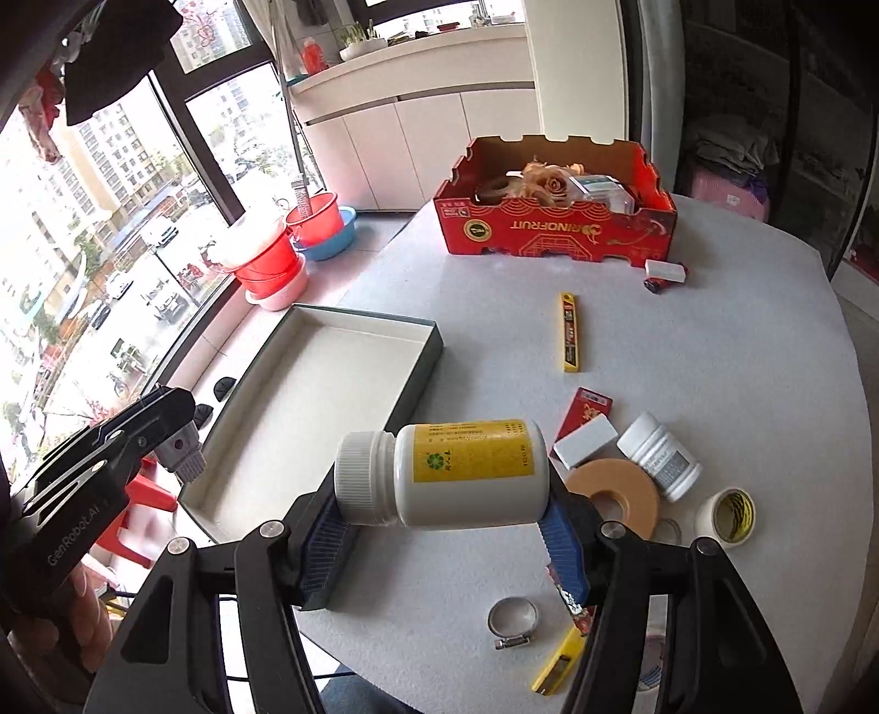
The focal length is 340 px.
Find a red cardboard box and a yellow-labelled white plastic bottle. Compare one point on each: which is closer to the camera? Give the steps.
Red cardboard box: at (520, 227), depth ≈ 36.7 cm
Yellow-labelled white plastic bottle: at (471, 474), depth ≈ 8.8 cm
Comparison: 8.8 < 36.7
Closer: yellow-labelled white plastic bottle
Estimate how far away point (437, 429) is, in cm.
9.8
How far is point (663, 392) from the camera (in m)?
0.27
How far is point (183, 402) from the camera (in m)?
0.13
